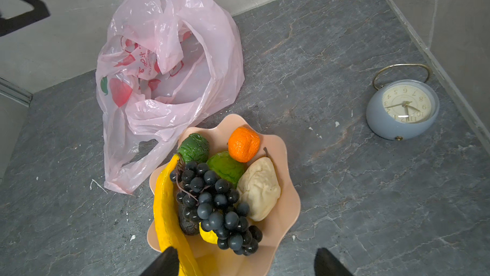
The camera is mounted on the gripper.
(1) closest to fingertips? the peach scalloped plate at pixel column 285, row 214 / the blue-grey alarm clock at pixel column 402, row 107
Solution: The peach scalloped plate is the closer one.
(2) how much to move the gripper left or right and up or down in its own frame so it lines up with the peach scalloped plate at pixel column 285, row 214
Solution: The gripper should go 57 mm to the right and 103 mm down.
